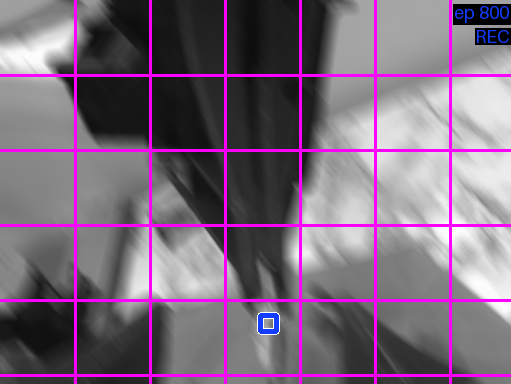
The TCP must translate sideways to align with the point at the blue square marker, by 5 millimeters to the right.
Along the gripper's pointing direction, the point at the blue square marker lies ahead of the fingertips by 10 millimeters.
